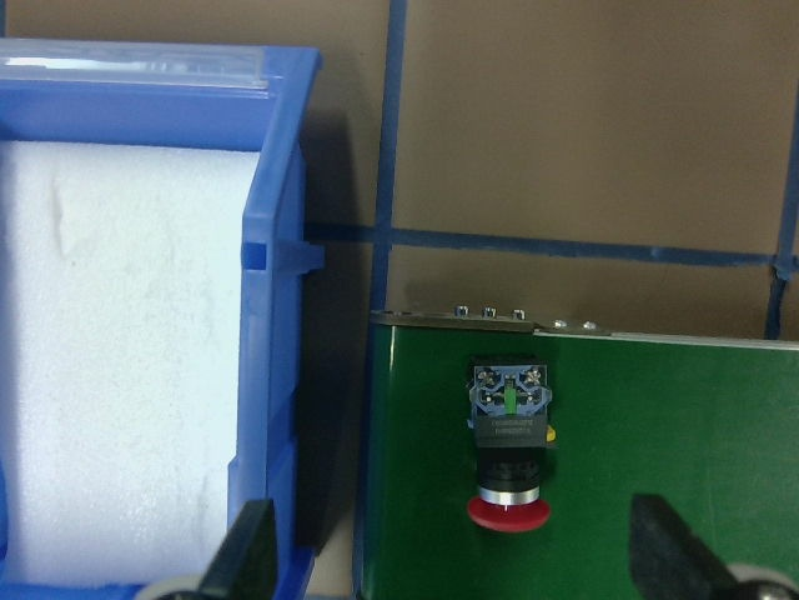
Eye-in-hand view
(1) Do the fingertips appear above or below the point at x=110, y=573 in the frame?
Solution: Above.
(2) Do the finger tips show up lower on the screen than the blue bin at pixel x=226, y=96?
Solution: Yes.
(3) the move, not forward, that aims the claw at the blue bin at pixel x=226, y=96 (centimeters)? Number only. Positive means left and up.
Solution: (10.1, 14.4)
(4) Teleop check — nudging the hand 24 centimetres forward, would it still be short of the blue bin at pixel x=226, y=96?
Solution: No.
